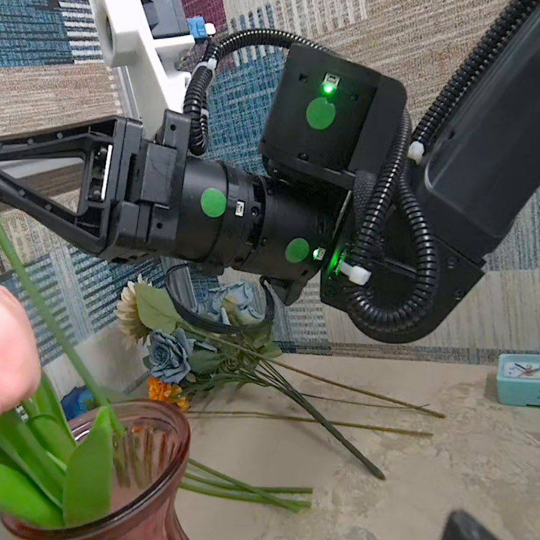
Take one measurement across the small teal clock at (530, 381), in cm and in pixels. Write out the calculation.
Real size ≈ 5.9 cm
Edge pixels: (529, 405), (532, 355)
Size in the image = sqrt((532 - 529)^2 + (405 - 355)^2) = 50 px
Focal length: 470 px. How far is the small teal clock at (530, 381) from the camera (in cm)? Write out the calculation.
Distance from the camera = focal length * real size / size in the image = 470 * 5.9 / 50 = 55.5 cm
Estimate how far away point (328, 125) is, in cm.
25.7
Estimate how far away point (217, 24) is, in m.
0.734
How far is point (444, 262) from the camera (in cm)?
25.1
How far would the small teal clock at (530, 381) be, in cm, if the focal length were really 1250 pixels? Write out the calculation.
Distance from the camera = focal length * real size / size in the image = 1250 * 5.9 / 50 = 147.5 cm
